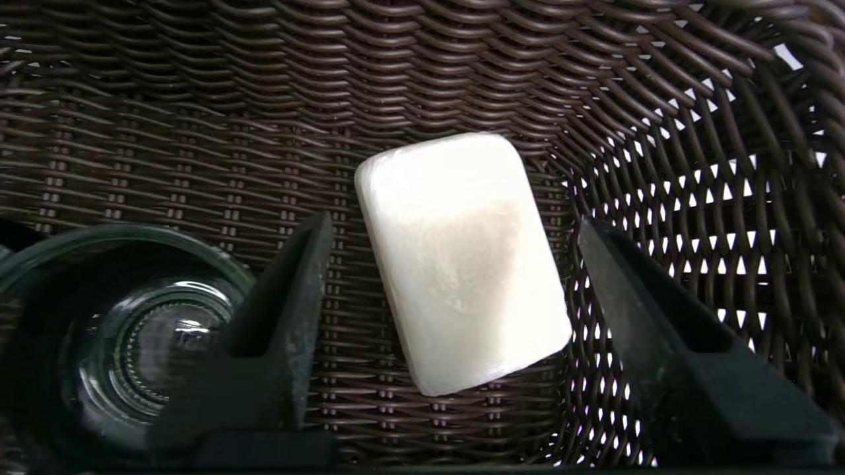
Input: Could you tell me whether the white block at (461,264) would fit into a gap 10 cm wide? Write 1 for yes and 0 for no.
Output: 1
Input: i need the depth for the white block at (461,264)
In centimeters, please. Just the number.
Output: 15.6
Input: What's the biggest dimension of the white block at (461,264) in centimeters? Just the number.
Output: 9.1
